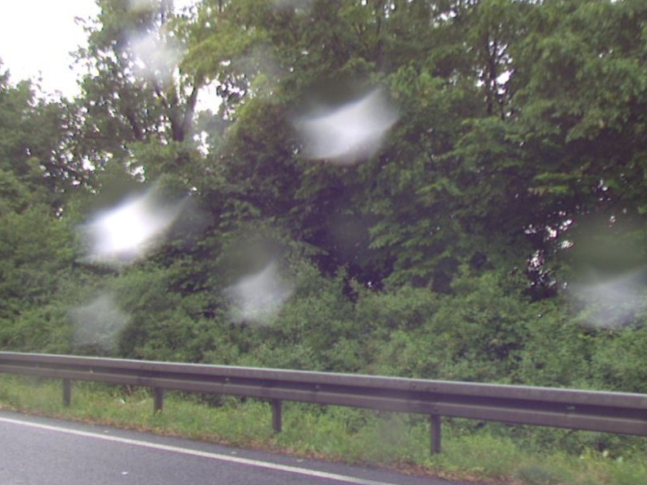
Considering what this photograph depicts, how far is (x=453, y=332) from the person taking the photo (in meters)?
10.1

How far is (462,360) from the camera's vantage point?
10.0m

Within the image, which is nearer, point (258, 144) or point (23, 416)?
point (23, 416)

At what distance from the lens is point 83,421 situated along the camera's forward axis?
10.0 meters

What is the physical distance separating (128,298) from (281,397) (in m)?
5.27

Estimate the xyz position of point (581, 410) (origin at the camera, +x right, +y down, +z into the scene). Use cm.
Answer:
(202, 128, 637)

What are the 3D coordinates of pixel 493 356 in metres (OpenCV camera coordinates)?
(2.08, 1.35, 9.94)

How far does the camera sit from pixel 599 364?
860cm

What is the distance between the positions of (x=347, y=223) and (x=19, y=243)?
306 inches

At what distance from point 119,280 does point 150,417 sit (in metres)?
3.69

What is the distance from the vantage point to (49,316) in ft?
46.0

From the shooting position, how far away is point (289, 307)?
38.2 feet

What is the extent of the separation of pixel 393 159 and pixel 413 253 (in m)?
2.03

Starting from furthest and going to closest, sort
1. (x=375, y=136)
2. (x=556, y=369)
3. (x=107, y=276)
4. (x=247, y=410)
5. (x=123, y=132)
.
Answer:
(x=123, y=132) → (x=107, y=276) → (x=375, y=136) → (x=247, y=410) → (x=556, y=369)

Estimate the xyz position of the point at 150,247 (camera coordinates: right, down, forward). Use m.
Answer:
(-3.14, 0.09, 14.81)

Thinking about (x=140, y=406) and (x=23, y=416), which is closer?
(x=23, y=416)

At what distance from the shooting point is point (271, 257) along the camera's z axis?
13.5m

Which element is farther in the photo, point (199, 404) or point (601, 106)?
point (199, 404)

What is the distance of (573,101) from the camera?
1072 cm

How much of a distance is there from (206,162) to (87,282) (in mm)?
3378

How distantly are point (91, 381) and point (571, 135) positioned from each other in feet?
23.1

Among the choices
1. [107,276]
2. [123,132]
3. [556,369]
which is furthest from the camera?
[123,132]

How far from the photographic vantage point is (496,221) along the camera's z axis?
12.4 meters
